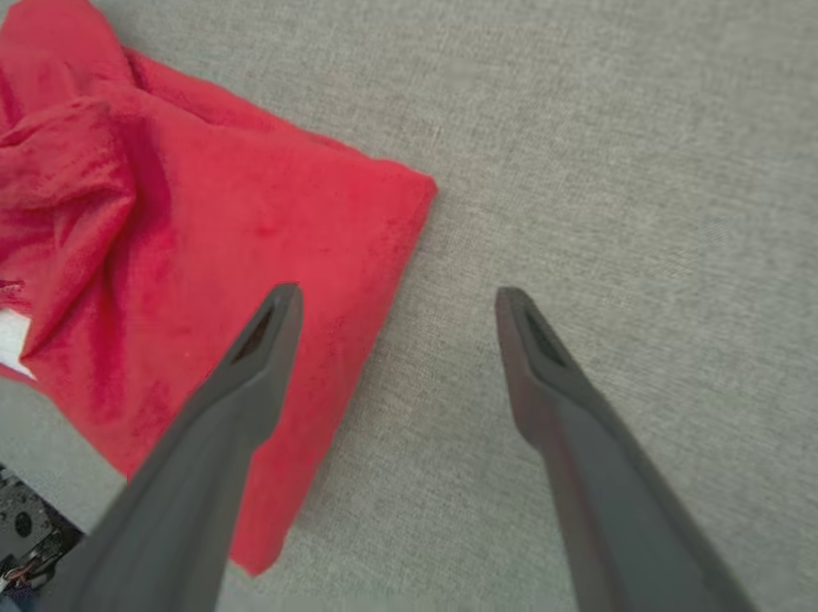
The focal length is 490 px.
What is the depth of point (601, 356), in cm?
15.6
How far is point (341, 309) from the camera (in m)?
0.156
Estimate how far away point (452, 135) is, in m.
0.180
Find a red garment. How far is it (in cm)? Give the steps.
Position in the image: (131, 199)
Endpoints: (55, 402), (230, 94)
Size in the image = √((230 − 55)² + (402 − 94)²) = 354 px
Physical size ≈ 13.1 cm
Depth = focal length × physical size / size in the image = 490 × 13.1 / 354 = 18.1 cm
